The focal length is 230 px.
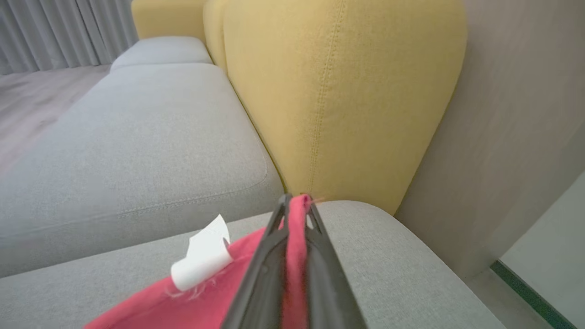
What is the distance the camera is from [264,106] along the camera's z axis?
1.851 feet

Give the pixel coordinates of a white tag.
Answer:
(203,260)

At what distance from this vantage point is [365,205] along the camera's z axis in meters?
0.388

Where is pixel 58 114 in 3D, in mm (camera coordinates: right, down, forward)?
(-1581, -460, 1442)

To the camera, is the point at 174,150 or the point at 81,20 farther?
the point at 81,20

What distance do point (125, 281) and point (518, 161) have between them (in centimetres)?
59.7

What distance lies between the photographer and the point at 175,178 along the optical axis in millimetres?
414

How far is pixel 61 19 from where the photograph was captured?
2.214 meters

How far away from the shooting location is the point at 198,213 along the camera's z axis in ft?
1.330

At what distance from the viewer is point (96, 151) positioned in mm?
443

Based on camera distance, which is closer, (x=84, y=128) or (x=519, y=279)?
(x=84, y=128)

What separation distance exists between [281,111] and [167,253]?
0.326m

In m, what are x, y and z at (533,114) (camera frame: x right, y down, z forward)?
(0.379, -0.108, 0.337)

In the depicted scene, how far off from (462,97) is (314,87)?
1.006 feet

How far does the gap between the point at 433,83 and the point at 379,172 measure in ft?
0.591

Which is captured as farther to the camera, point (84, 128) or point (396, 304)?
point (84, 128)

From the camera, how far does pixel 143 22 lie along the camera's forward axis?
1.931 metres

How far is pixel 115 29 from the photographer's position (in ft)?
8.026
